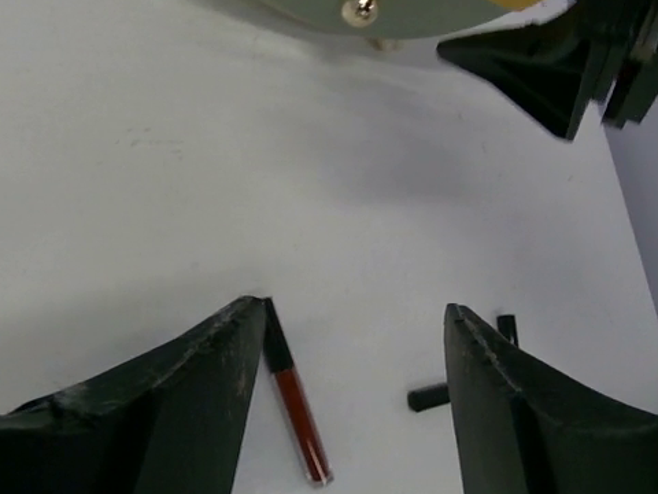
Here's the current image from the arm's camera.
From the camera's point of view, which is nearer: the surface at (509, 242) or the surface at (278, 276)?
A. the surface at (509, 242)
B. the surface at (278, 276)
B

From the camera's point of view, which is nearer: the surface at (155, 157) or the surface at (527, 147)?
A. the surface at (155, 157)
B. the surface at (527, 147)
A

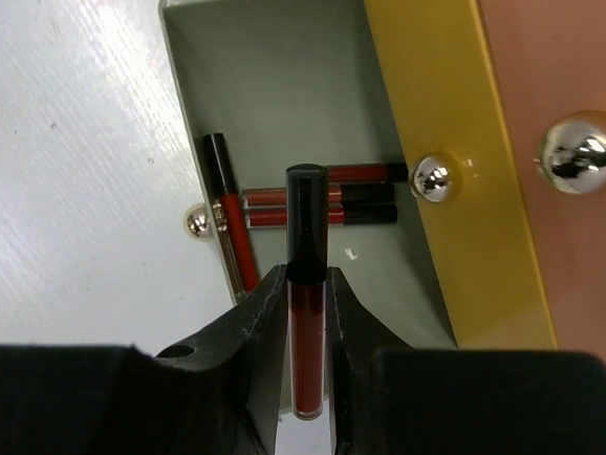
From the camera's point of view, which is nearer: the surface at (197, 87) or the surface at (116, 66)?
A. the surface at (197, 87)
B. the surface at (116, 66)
A

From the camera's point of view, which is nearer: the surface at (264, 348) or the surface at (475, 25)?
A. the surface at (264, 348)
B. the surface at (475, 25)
A

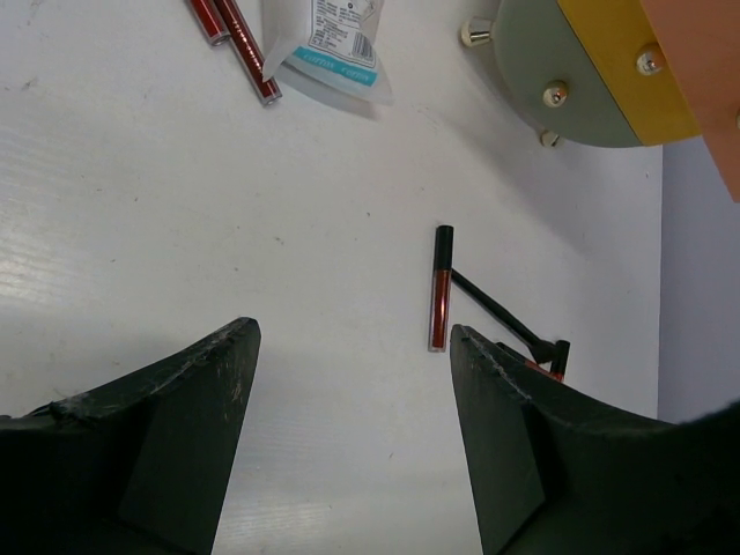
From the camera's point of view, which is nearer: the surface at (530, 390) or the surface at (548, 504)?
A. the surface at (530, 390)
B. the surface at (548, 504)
B

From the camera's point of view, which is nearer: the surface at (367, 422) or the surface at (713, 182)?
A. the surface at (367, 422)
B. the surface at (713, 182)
A

